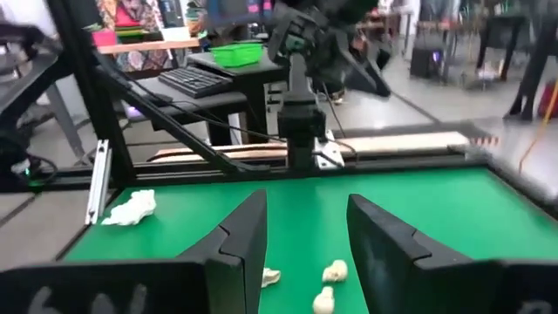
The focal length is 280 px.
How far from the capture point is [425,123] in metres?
2.861

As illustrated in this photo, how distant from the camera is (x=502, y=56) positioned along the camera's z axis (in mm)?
3564

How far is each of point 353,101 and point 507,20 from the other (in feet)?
6.553

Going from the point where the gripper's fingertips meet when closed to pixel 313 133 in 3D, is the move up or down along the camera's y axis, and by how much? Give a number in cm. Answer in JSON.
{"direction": "up", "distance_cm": 6.4}

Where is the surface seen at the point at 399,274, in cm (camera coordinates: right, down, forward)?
(2.7, 2.7, 6.5)

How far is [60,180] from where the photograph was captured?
58.9 centimetres

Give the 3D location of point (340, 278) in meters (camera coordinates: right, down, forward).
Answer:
(0.072, 0.145, 0.338)

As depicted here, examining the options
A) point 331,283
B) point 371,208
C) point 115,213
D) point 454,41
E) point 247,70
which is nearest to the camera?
point 371,208

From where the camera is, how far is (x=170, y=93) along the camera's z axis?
0.932 metres

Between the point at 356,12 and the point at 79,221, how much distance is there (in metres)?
0.553

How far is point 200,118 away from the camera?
840mm

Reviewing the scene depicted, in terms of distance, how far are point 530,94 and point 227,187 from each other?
3.562m

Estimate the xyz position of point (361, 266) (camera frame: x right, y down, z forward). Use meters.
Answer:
(0.025, 0.034, 0.088)

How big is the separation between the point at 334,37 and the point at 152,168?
450mm

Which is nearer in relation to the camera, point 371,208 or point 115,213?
point 371,208

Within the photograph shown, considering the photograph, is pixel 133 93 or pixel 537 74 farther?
pixel 537 74

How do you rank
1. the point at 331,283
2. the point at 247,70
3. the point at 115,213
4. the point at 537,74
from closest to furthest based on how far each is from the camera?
the point at 331,283 → the point at 115,213 → the point at 247,70 → the point at 537,74

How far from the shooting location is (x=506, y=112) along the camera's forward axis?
301.4 centimetres

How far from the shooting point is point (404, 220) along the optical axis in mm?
435

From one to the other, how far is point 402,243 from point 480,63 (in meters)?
4.702

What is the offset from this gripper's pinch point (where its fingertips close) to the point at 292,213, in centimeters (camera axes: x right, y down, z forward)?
(1.0, 7.2, 35.8)

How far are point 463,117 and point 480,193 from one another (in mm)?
2972

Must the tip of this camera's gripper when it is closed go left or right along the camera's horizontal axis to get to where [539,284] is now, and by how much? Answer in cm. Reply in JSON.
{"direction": "right", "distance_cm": 2.3}

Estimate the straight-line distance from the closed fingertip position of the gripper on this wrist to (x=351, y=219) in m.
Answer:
0.018

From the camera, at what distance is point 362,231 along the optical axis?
86mm

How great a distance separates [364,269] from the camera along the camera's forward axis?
0.085 m
